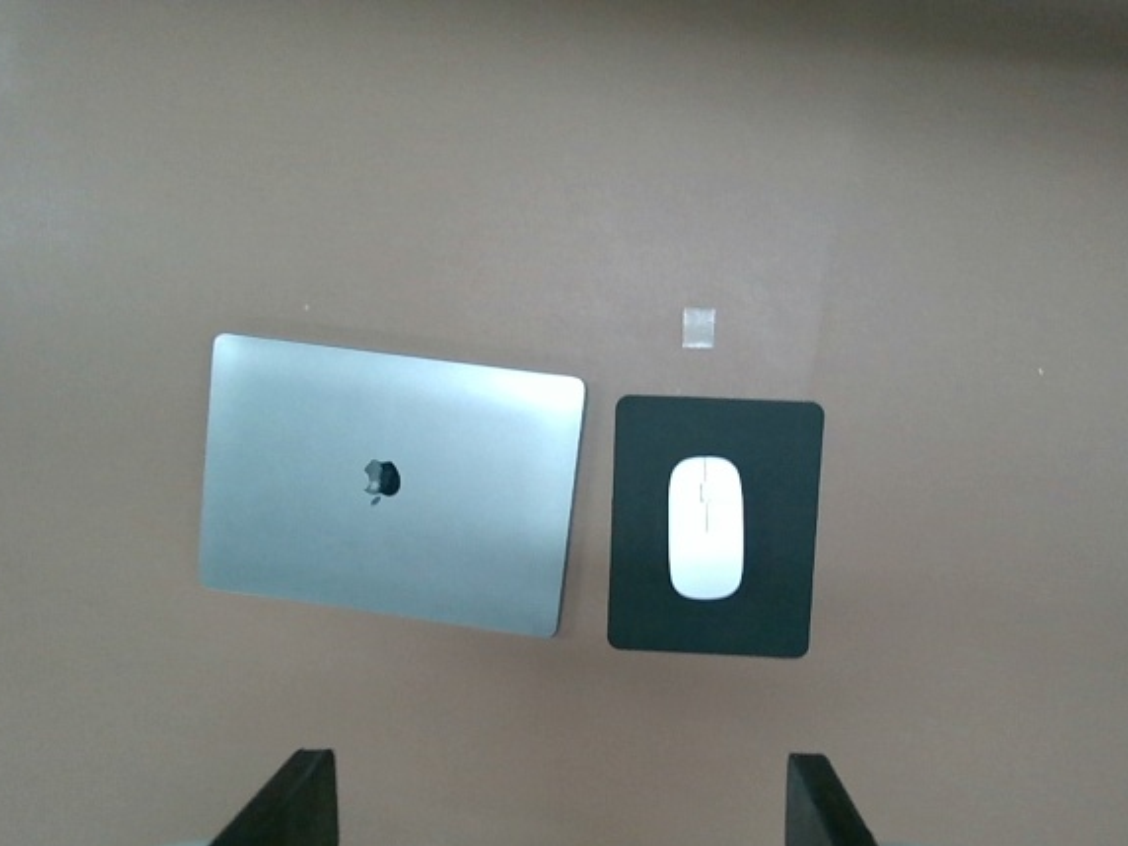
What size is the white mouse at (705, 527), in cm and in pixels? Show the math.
Real span ≈ 11.6 cm
Endpoints: (705, 456), (705, 600)
Span in pixels = 600 - 456 = 144 px
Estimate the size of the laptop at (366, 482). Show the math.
Real span ≈ 30.6 cm
Endpoints: (205, 462), (571, 508)
Span in pixels = √((571 - 205)² + (508 - 462)²) = 369 px
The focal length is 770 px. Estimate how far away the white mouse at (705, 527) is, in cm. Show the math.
Distance from the camera = focal length · real span / span in pixels = 770 · 11.6 / 144 = 62.0 cm
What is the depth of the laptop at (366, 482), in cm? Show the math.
Distance from the camera = focal length · real span / span in pixels = 770 · 30.6 / 369 = 63.9 cm
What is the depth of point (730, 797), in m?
0.636
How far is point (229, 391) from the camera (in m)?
0.619
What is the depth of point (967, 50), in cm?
56.3
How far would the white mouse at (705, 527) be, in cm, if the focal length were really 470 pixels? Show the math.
Distance from the camera = focal length · real span / span in pixels = 470 · 11.6 / 144 = 37.9 cm
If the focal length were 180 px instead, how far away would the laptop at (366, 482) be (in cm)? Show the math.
Distance from the camera = focal length · real span / span in pixels = 180 · 30.6 / 369 = 14.9 cm
